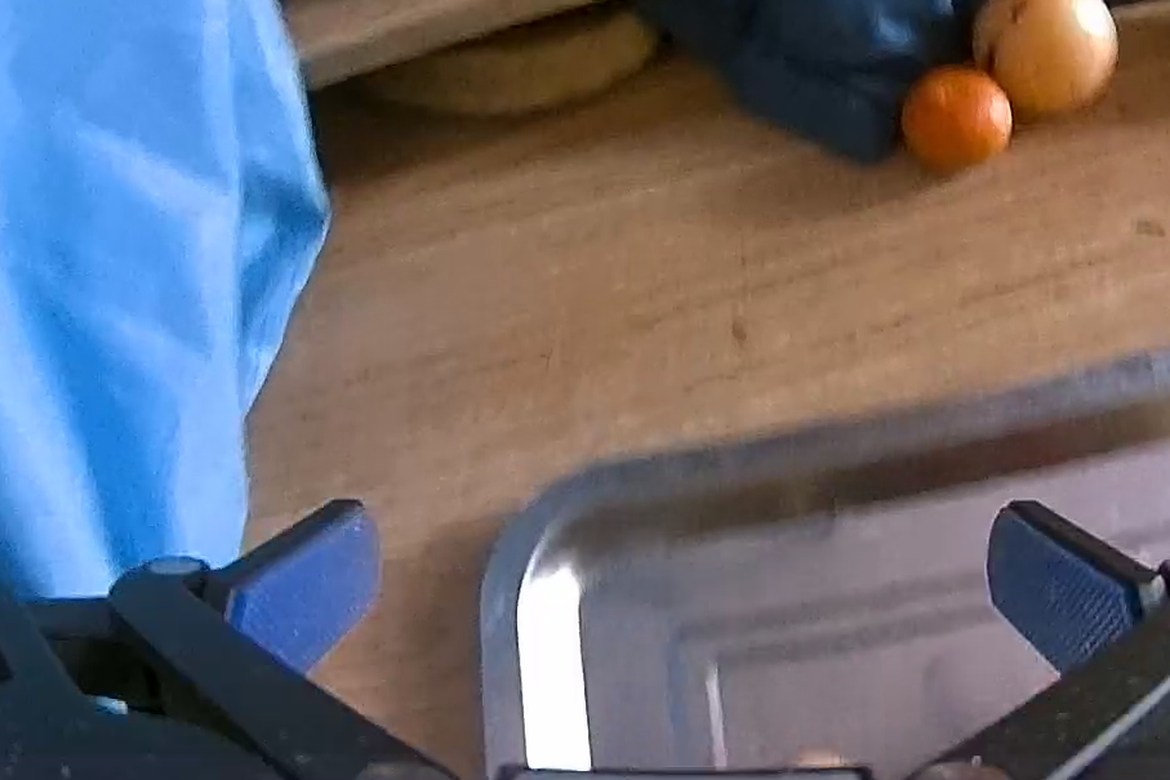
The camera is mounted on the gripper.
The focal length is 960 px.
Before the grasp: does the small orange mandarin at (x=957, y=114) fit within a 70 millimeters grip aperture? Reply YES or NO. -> YES
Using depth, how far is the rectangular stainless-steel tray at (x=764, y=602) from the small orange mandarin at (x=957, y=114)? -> The straight-line distance between the rectangular stainless-steel tray at (x=764, y=602) and the small orange mandarin at (x=957, y=114) is 150 millimeters.
